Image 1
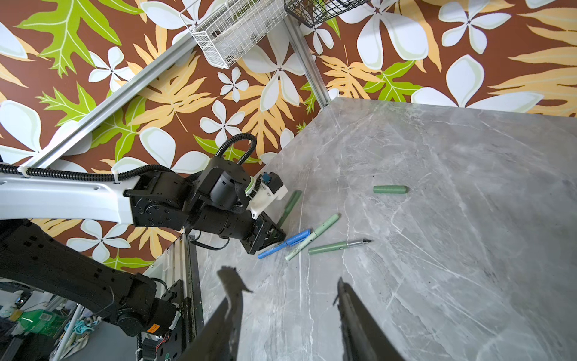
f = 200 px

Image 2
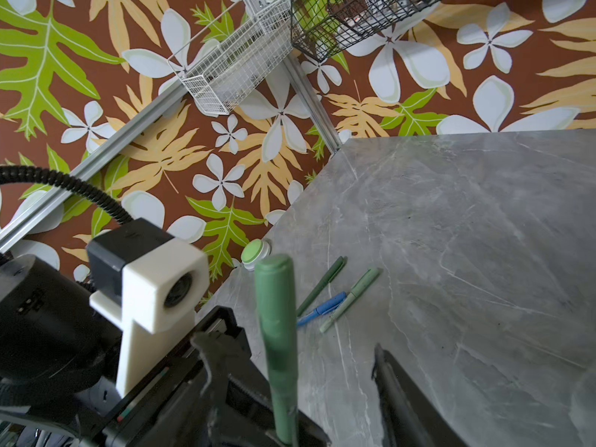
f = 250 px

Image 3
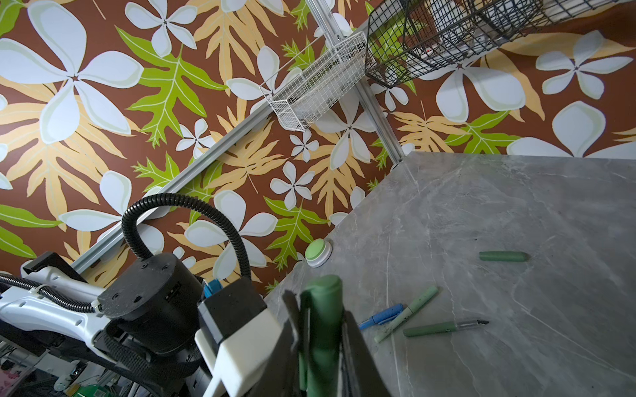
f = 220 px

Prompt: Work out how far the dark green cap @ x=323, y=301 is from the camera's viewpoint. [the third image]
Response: 8.4 centimetres

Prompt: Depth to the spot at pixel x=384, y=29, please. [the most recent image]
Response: 52.3 centimetres

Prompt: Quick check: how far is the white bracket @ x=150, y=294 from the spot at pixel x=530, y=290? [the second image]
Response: 39.3 centimetres

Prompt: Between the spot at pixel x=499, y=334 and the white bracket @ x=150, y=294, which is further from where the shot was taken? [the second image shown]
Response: the spot at pixel x=499, y=334

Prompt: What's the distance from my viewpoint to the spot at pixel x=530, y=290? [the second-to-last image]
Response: 29.9 centimetres

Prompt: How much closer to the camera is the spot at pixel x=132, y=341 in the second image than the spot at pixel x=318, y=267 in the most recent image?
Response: 52.3 centimetres

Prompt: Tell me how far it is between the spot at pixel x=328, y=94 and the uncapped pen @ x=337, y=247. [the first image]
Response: 61.0 centimetres

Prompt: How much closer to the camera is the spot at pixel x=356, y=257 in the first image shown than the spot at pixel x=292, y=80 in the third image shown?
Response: 29.1 centimetres

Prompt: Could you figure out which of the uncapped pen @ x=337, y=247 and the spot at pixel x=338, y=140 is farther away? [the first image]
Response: the spot at pixel x=338, y=140

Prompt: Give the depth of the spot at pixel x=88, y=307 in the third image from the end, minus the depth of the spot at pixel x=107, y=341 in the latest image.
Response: 14.0 centimetres

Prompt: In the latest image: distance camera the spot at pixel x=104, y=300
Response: 17.6 centimetres

